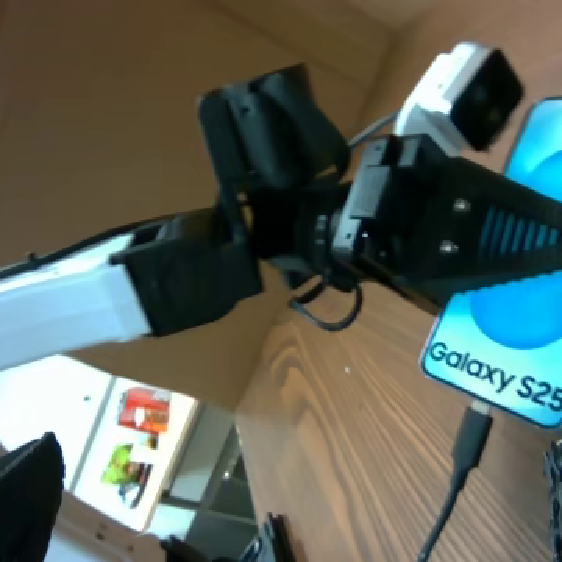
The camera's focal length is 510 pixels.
gripper tip distance to the phone (millimeters): 145
